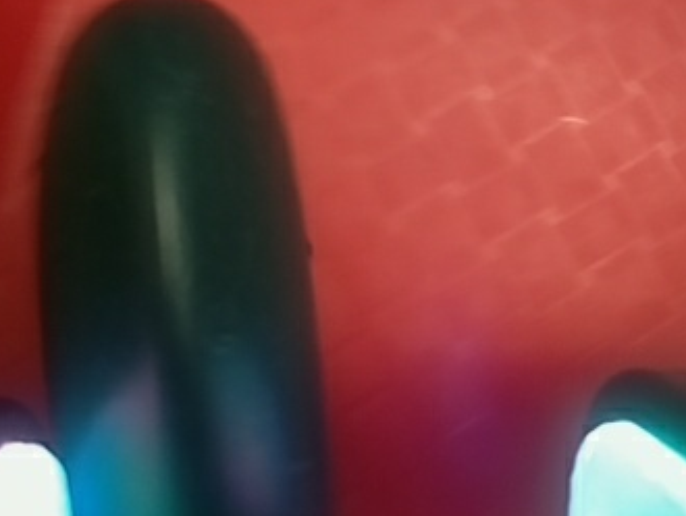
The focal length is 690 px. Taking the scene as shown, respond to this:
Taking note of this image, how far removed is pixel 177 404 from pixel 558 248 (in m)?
0.05

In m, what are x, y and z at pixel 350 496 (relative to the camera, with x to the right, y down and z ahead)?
(0.001, 0.029, 0.085)

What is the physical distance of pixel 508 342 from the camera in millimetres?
85

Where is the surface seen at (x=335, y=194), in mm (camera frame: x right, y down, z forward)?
(-1, -8, 83)

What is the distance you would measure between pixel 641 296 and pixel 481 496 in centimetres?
3.1

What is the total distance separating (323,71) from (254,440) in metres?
0.04

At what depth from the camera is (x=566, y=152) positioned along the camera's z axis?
3.32 inches

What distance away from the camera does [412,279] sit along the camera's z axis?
84 millimetres

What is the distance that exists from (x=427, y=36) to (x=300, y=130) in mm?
19

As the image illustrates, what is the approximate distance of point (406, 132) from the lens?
3.26 inches

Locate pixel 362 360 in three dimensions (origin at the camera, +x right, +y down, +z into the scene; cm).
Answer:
(0.2, 1.2, 8.4)

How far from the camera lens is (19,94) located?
80 millimetres

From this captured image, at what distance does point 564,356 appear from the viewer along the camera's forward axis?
0.09m

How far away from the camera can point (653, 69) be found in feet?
0.28

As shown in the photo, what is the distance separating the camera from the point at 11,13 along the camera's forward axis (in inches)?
3.00

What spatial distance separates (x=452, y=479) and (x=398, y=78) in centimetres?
4.9

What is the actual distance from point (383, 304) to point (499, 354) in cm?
1.5

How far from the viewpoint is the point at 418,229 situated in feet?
0.27
